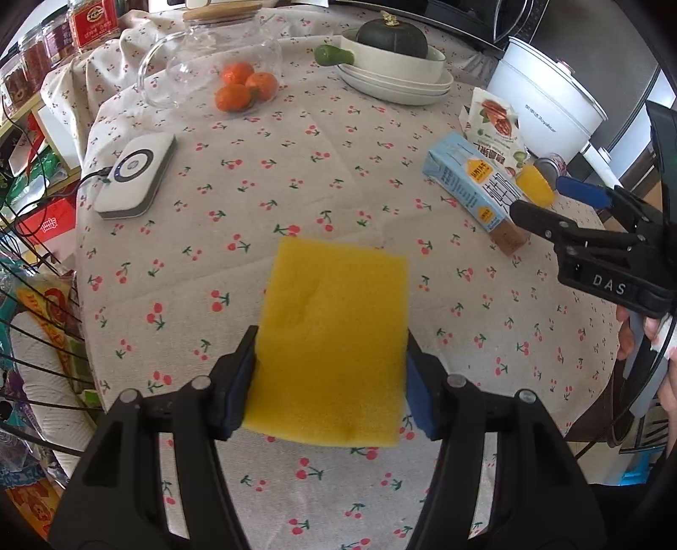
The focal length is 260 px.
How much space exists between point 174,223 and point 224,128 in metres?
0.121

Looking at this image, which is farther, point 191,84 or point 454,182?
point 191,84

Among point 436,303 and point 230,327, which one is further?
point 436,303

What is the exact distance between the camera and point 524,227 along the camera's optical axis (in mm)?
140

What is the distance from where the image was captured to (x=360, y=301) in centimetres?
10.7

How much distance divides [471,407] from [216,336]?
0.135 m

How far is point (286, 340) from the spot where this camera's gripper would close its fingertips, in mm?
37

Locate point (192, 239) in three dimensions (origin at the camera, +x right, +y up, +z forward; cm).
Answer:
(-9.4, 1.9, 16.5)

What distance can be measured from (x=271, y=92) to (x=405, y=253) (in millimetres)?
236

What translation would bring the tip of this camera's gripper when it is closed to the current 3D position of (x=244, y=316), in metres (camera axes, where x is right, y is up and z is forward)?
(-0.049, 0.005, 0.018)

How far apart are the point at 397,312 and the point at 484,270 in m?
0.137

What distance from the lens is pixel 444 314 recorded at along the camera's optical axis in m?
0.169

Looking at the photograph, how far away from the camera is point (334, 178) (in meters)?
0.208

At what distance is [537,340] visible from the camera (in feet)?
0.558

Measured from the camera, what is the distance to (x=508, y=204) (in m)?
0.179

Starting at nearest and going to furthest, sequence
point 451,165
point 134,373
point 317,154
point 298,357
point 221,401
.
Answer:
point 221,401, point 298,357, point 134,373, point 451,165, point 317,154

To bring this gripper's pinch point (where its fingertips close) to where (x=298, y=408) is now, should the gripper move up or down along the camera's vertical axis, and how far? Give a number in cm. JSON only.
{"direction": "down", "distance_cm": 1.7}

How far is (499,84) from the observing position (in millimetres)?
290

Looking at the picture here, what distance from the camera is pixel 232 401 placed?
0.233 ft

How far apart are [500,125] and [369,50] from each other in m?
0.175

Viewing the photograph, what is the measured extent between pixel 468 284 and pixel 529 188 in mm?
153

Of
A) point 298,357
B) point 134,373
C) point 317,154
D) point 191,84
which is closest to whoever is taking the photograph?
point 298,357

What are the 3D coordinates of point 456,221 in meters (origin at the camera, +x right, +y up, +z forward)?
(0.117, 0.041, 0.212)

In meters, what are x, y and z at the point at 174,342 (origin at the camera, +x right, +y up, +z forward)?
(-0.093, -0.046, 0.133)

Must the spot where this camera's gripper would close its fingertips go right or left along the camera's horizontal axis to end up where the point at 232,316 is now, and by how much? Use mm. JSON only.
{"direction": "left", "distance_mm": 57}

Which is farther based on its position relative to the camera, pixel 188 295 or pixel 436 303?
pixel 436 303

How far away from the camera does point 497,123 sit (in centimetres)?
19.4
